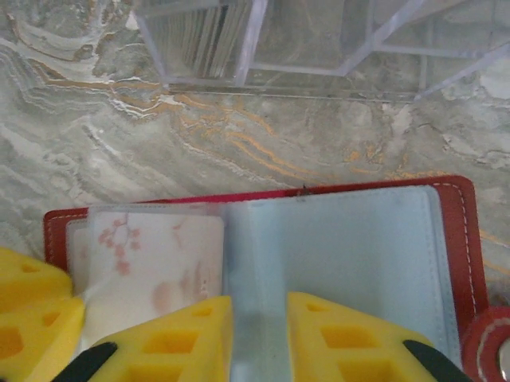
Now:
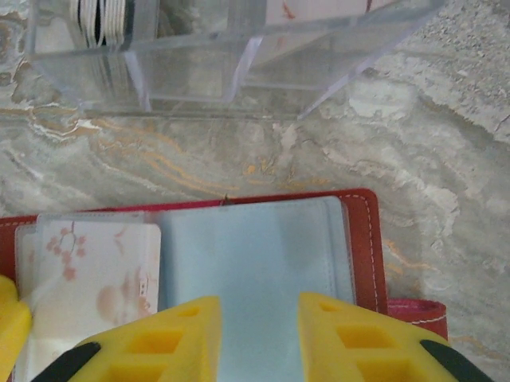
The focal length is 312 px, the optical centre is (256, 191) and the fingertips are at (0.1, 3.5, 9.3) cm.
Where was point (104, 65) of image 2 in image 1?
[217, 20]
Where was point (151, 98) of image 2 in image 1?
[250, 67]
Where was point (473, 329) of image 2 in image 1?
out of view
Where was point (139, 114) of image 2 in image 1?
[227, 90]
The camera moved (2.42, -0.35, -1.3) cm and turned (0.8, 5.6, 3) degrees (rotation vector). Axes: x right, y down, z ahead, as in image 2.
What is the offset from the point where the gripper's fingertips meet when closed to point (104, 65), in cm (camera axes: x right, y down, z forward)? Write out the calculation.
In image 1: (217, 20)
Lens distortion: small
Without the rotation = (217, 20) rotated by (-0.8, -5.6, -3) degrees = (177, 26)
Shift in x = 177 - 104 = 73 px
Pixels from centre = 177 - 256 = -79 px
Depth = (focal length * move right - pixels from centre * move ahead) / shift = (312 * 2.42 - (-79) * (-1.3)) / 73 = (755.04 - 102.7) / 73 = 652.34 / 73 = 8.9 cm
Right of the camera = (x - centre x) * depth / focal length = (104 - 256) * 8.9 / 312 = -4.3 cm
Down from the camera = (y - centre y) * depth / focal length = (65 - 191) * 8.9 / 312 = -3.6 cm
Offset = (right, down, depth) - fingertips = (-4.3, -3.6, 8.9) - (0.1, 3.5, 9.3) = (-4.4, -7.1, -0.4) cm
Would closing now pinch that exact spot? no
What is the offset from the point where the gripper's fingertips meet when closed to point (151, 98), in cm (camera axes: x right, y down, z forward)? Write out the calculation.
In image 1: (250, 67)
Lens distortion: small
Without the rotation = (250, 67) rotated by (-0.8, -5.6, -3) degrees = (213, 72)
Shift in x = 213 - 151 = 62 px
Pixels from centre = 213 - 256 = -43 px
Depth = (focal length * move right - pixels from centre * move ahead) / shift = (312 * 2.42 - (-43) * (-1.3)) / 62 = (755.04 - 55.9) / 62 = 699.14 / 62 = 11.3 cm
Right of the camera = (x - centre x) * depth / focal length = (151 - 256) * 11.3 / 312 = -3.8 cm
Down from the camera = (y - centre y) * depth / focal length = (98 - 191) * 11.3 / 312 = -3.4 cm
Offset = (right, down, depth) - fingertips = (-3.8, -3.4, 11.3) - (0.1, 3.5, 9.3) = (-3.9, -6.9, 2.0) cm
Would closing now pinch that exact spot? no
